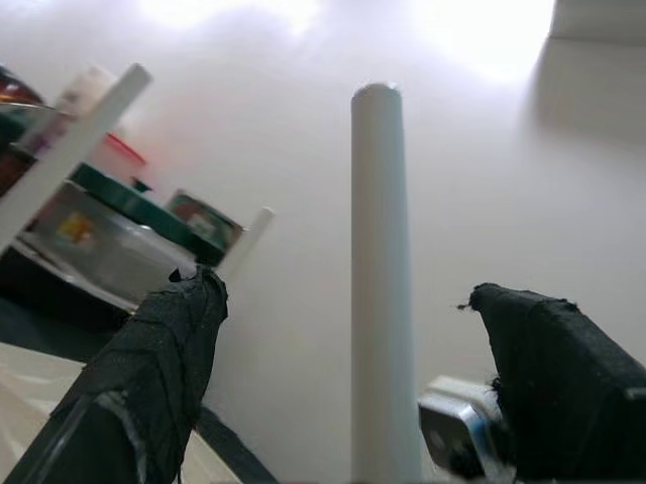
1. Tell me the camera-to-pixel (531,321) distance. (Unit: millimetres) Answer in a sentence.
The depth is 80 mm.
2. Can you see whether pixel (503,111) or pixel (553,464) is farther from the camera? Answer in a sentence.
Pixel (503,111) sits farther back.
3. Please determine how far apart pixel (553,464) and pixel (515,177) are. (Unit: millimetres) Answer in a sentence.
My estimate is 914 mm.
